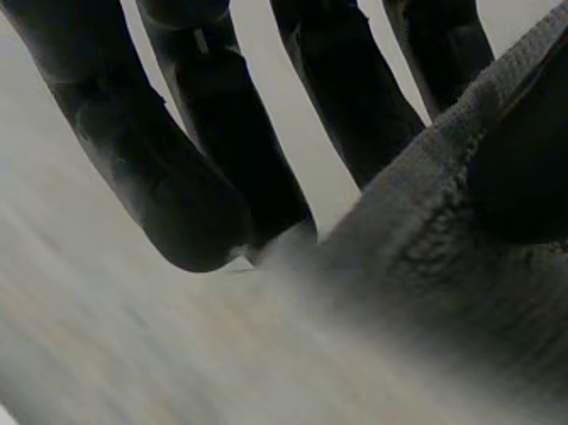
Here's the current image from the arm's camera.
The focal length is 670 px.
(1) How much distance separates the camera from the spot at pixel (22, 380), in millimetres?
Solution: It's 548 millimetres away.
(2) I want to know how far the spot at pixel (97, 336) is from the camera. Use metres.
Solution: That's 0.545 metres.
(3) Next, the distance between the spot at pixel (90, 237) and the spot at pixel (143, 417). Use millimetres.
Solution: Just about 148 millimetres.
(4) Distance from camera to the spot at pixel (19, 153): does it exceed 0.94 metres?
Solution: no
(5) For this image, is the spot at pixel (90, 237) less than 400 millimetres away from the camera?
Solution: no
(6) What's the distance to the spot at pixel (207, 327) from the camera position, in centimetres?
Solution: About 53.6 centimetres from the camera.
